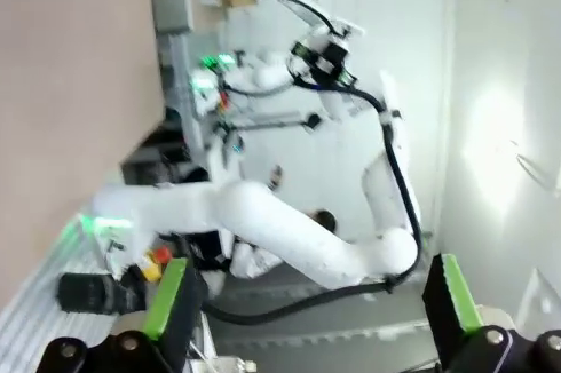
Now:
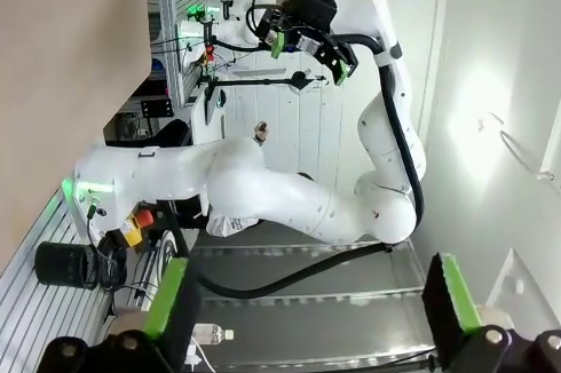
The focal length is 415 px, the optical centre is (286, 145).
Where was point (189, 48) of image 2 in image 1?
[203, 96]
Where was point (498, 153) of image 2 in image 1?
[516, 177]
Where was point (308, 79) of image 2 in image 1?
[322, 120]
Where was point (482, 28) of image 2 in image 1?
[489, 54]
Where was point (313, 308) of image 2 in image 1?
[342, 346]
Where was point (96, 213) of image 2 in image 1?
[115, 247]
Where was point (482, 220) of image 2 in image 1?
[505, 244]
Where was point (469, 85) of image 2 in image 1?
[482, 112]
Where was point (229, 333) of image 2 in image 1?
[251, 366]
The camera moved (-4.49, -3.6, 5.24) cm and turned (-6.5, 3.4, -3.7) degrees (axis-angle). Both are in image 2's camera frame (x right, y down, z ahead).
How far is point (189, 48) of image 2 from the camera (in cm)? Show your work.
Same point in image 1: (203, 96)
Lens distortion: small
Corrected for the turn = (203, 96) rotated by (6.5, -3.4, 3.7) degrees = (180, 40)
Parallax in x = 180 - 189 = -9 px, too small to triangulate
Estimated depth ≈ 182.0 cm
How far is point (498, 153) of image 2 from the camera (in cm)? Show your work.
Same point in image 1: (516, 177)
Lens distortion: too large to triangulate
Estimated depth ≈ 251.5 cm
